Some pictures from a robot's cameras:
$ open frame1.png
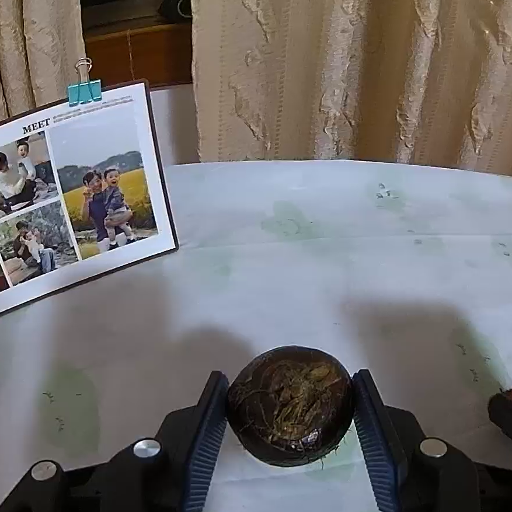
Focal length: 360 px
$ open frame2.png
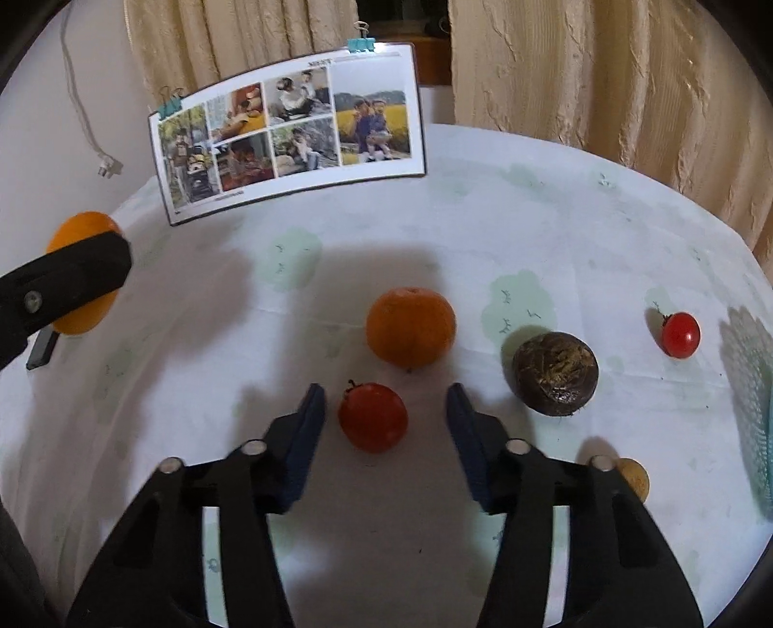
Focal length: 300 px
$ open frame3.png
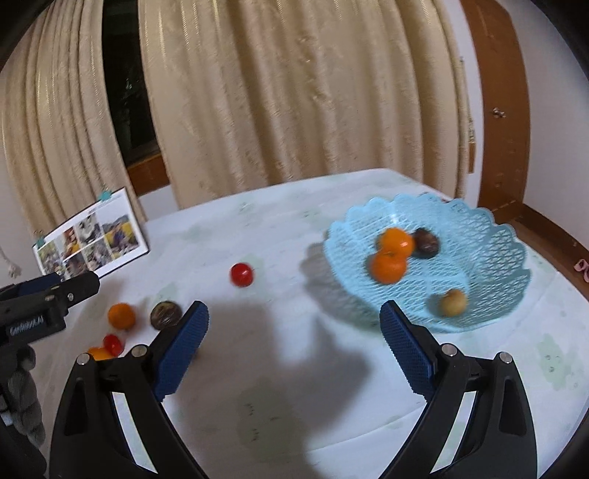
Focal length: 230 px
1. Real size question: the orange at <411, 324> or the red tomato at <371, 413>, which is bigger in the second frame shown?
the orange
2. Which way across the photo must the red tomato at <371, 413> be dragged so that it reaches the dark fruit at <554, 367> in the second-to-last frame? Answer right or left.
right
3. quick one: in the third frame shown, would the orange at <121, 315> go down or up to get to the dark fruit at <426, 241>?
up
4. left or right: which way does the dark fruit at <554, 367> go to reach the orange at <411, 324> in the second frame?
left
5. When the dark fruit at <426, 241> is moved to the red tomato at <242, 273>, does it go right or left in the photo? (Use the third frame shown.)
left
